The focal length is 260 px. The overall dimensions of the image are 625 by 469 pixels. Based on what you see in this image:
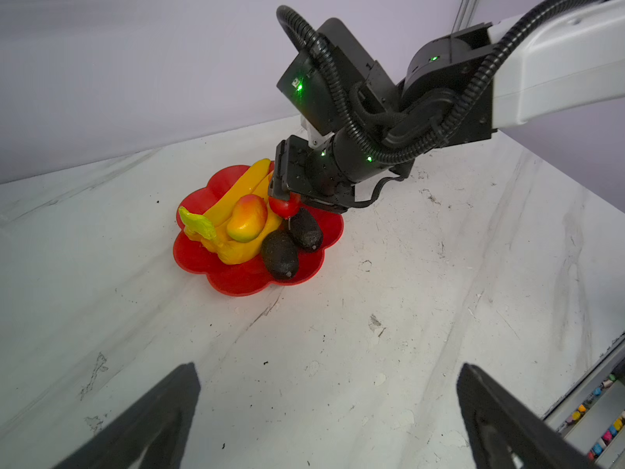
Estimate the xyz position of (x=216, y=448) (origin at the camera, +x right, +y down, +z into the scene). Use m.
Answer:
(-0.101, 0.214, 0.291)

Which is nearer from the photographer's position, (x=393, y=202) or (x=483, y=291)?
(x=483, y=291)

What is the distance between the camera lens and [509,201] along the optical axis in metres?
0.514

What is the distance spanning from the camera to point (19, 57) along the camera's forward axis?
17.63 inches

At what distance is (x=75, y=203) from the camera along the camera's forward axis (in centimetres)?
49.8

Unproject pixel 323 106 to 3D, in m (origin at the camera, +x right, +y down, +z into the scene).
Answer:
(0.010, -0.102, 0.223)

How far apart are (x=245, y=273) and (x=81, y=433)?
9.04 inches

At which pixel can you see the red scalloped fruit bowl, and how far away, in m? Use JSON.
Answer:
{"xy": [242, 284], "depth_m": 0.368}

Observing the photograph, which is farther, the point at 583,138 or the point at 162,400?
the point at 583,138

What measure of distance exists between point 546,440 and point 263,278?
343 mm

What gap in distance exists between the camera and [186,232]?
0.385m

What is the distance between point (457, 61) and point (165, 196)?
0.504 metres

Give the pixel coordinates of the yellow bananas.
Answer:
(242, 191)

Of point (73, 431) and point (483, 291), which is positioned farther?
point (483, 291)

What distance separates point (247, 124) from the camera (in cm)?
67.8

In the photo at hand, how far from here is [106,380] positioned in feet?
1.090

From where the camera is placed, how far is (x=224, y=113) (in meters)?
0.634

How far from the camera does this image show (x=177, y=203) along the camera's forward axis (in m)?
0.500

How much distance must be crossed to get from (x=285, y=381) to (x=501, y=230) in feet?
1.466
